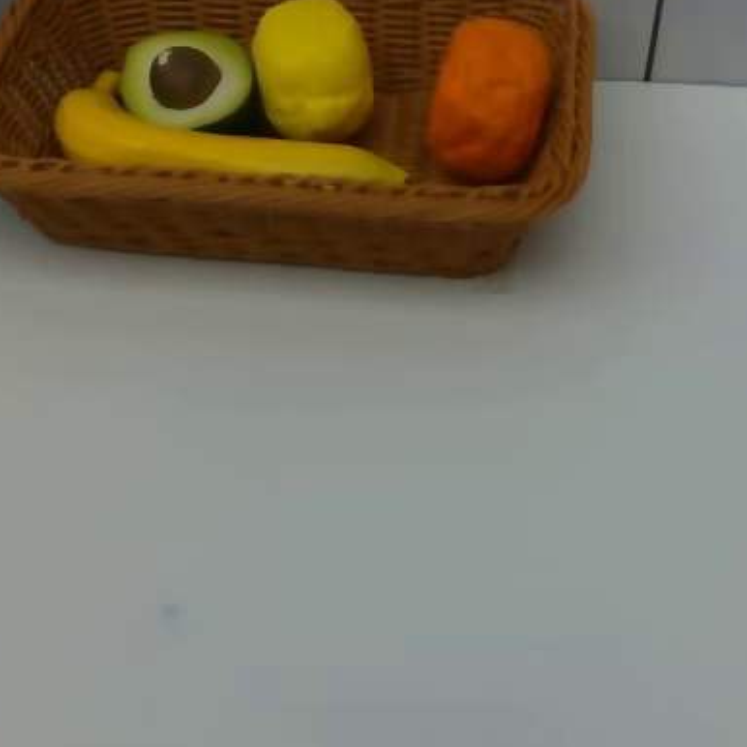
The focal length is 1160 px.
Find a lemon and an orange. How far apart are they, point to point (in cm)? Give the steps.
Lemon: at (314, 66), depth ≈ 55.6 cm
Orange: at (490, 97), depth ≈ 53.4 cm
Offset in the image plane ≈ 8.5 cm
Depth offset = 55.6 − 53.4 = 2.2 cm
Total distance = √(offset in the image plane² + depth offset²) = √(8.5² + 2.2²) = 8.8 cm
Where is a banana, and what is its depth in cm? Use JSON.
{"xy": [219, 148], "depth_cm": 54.8}
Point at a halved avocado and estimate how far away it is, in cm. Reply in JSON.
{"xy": [188, 78], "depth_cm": 57.1}
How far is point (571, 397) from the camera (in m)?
0.507
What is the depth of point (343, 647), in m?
0.423
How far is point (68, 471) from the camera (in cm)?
48.3
